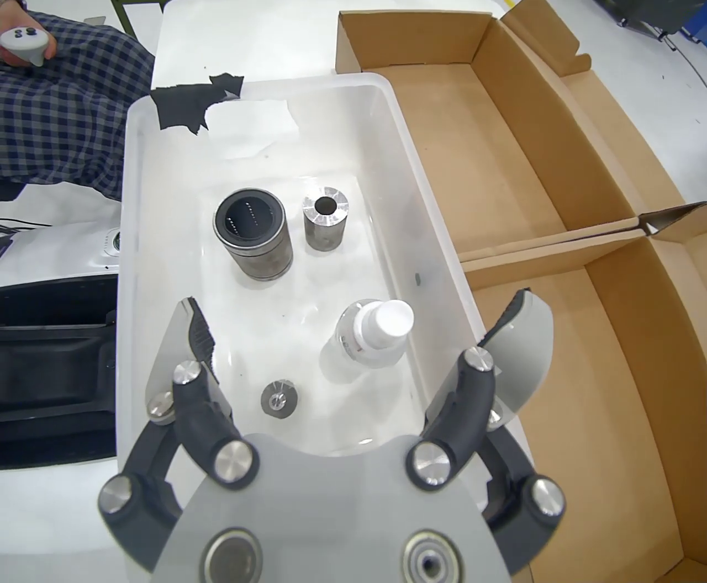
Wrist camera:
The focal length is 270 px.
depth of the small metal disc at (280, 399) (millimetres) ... 176
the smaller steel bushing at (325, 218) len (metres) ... 0.059
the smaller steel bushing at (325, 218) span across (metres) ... 0.035
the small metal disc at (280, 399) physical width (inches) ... 1.0
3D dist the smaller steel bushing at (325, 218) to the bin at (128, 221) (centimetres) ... 12.7
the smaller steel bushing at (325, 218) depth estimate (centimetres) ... 21.3
